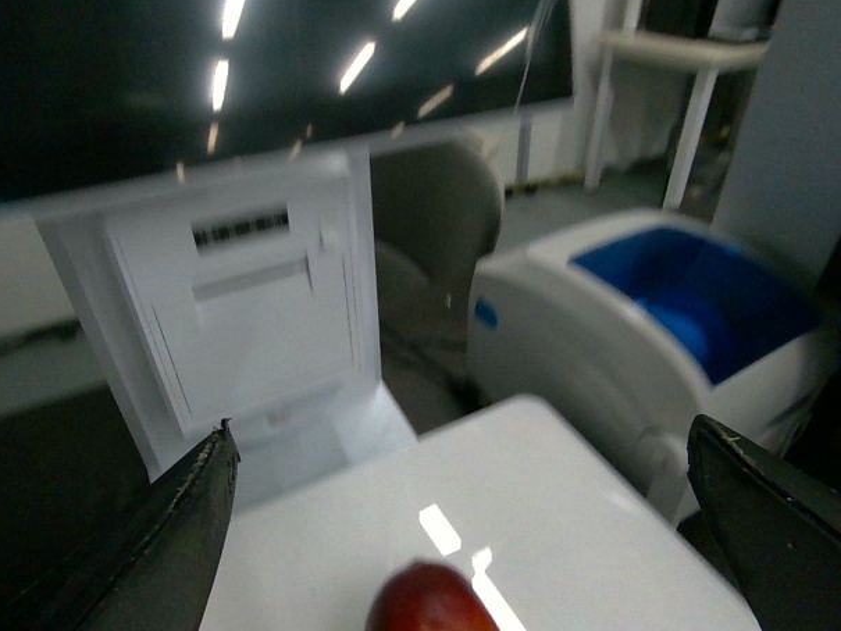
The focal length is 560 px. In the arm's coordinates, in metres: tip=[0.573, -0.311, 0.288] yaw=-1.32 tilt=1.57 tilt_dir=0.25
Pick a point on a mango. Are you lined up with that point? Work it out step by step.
Mango: pixel (431, 602)
Spot straight below the gripper: below the picture
Offset right in the picture ≈ 0.000 m
Offset up in the picture ≈ 0.066 m
Picture right, in the arm's axes = (cos(yaw), sin(yaw)) = (cos(-1.32), sin(-1.32)) = (0.248, -0.969)
Picture up, in the arm's axes = (-sin(yaw), cos(yaw)) = (0.969, 0.248)
Move = offset right × picture right + offset up × picture up = 0.000 × (0.248, -0.969) + 0.066 × (0.969, 0.248) = (0.064, 0.016) m
New position = tip + move = (0.573, -0.311) + (0.064, 0.016) = (0.637, -0.295) m
Length of the move = √(0.064² + 0.016²) = 0.066 m
Lined up (within 0.02 m)? 0.066 ≥ 0.02, so no
